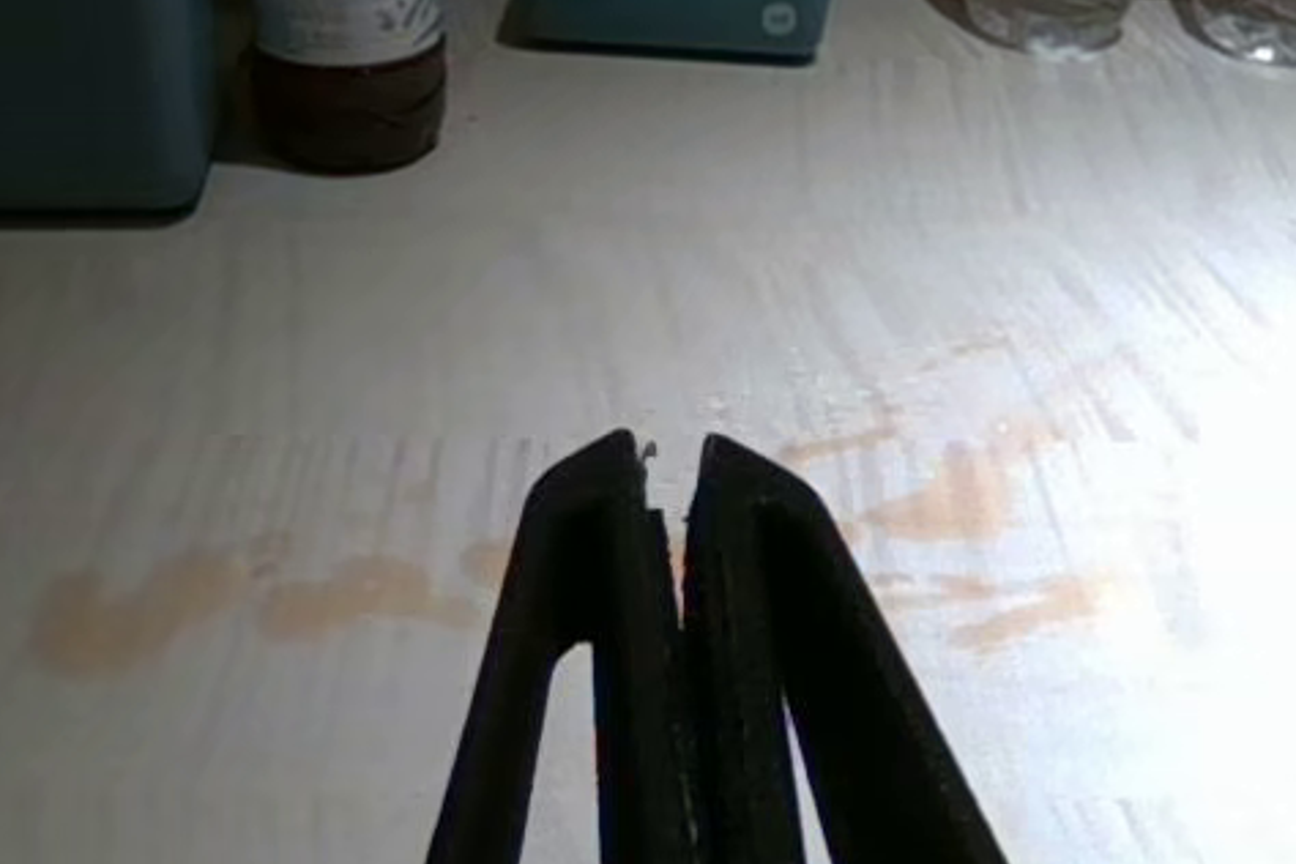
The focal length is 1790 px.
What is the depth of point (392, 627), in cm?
40.8
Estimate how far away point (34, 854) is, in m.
0.355
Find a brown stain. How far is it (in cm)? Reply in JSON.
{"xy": [97, 630], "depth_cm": 40.8}
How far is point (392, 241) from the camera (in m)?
0.551
